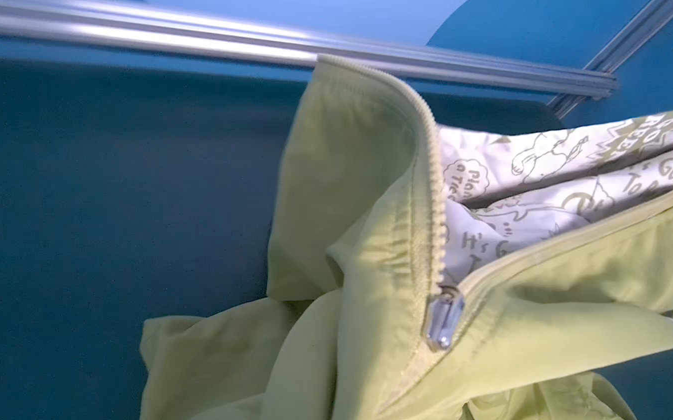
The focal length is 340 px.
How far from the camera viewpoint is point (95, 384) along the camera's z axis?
264 millimetres

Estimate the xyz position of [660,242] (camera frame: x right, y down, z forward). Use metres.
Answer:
(0.169, 0.017, 0.183)

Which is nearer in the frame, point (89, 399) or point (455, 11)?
point (89, 399)

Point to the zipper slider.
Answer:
[445, 320]

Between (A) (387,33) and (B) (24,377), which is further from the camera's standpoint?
(A) (387,33)

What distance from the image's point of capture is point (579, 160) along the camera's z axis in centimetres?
18.8

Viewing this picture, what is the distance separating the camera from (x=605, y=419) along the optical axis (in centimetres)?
36.0

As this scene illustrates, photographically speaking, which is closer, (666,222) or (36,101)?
(666,222)

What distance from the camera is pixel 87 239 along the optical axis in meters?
0.324

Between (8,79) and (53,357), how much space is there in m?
0.306

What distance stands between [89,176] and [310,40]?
0.985 ft

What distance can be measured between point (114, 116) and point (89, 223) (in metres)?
0.136

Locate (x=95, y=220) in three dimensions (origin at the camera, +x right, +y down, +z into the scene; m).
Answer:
(-0.249, 0.011, 0.337)

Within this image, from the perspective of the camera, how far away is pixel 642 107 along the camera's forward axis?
2.265ft

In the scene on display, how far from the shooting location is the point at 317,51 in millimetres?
464

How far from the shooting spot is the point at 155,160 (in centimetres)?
39.5

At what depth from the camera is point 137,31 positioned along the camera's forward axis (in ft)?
1.244

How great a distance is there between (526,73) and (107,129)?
633 millimetres
